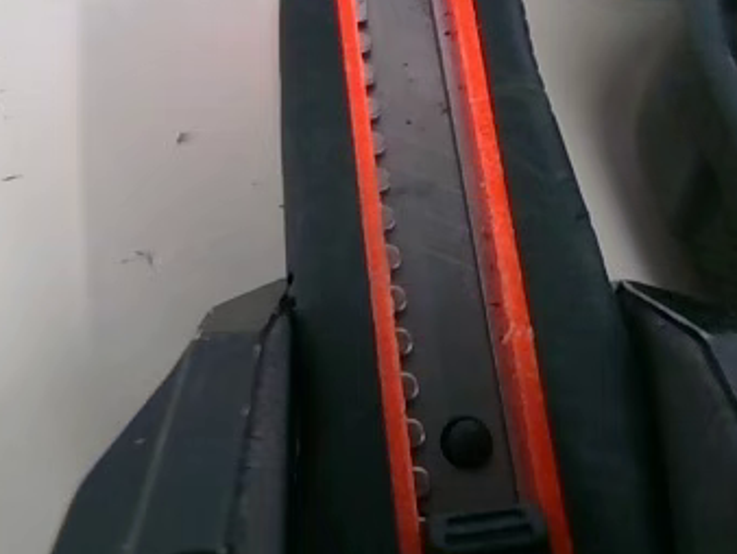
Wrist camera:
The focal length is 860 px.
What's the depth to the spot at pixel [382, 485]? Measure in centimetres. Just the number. 8
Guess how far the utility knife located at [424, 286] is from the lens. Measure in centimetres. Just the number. 9
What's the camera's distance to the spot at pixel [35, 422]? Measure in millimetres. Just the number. 102
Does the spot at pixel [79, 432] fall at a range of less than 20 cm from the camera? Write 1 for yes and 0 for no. 1
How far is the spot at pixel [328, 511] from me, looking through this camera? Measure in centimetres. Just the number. 8
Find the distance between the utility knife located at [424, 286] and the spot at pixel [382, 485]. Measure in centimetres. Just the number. 2
